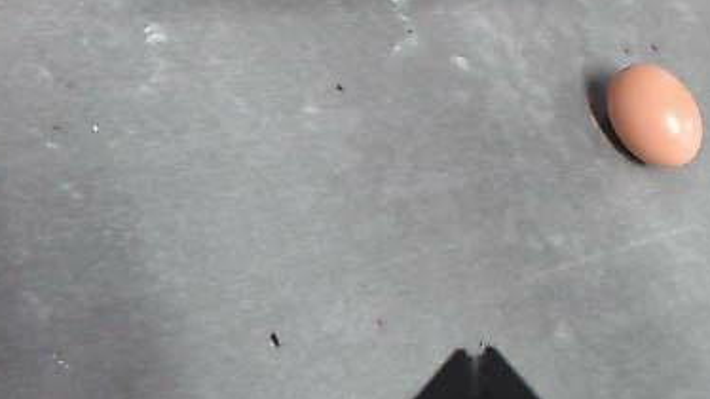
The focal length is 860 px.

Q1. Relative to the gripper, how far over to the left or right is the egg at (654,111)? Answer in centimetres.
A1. That's 9.1 cm right.

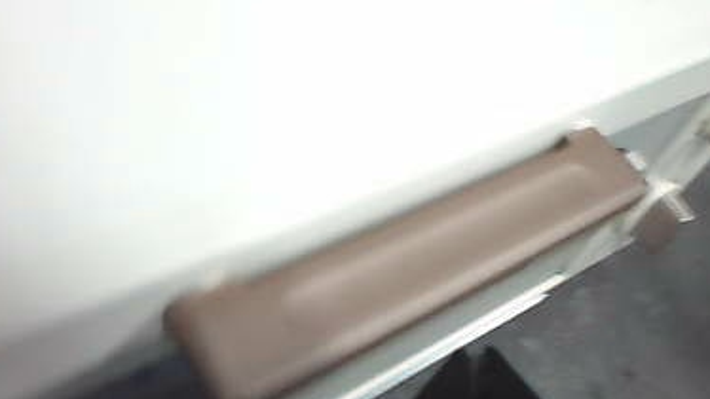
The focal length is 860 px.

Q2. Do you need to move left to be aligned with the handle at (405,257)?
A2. Yes

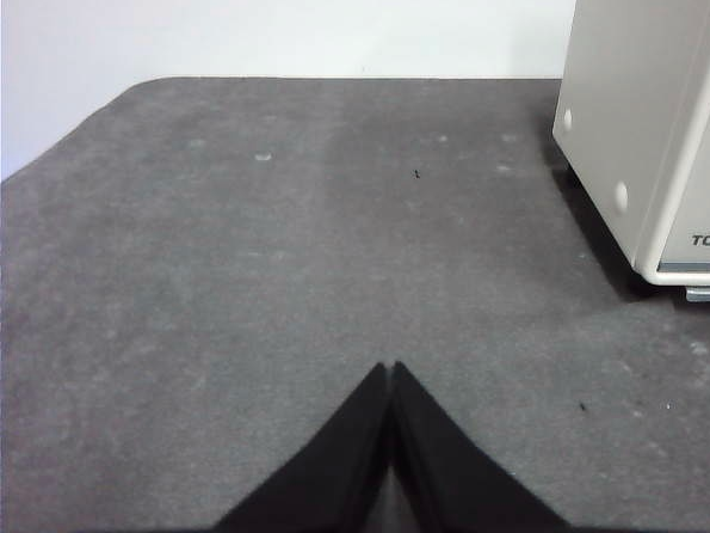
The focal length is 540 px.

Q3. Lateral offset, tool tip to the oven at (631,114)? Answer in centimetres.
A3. Estimate: 13.6 cm right.

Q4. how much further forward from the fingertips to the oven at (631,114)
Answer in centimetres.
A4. 21.1 cm forward.

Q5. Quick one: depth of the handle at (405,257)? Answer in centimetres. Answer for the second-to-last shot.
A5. Looks like 20.8 cm.

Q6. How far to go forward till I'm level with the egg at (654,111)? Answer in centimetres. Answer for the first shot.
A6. 32.6 cm in the pointing direction.

